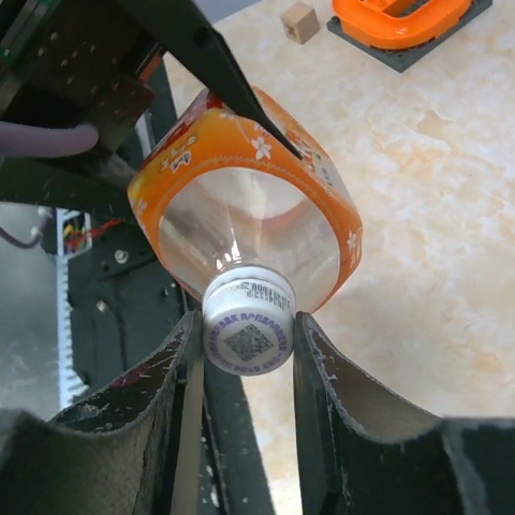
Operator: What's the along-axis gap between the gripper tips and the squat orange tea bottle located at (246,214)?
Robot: about 4.4 centimeters
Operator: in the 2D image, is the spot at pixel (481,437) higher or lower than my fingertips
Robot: lower
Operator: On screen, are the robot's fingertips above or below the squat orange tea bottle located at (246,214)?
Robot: below
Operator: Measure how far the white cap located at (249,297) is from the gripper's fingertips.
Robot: about 1.3 centimeters
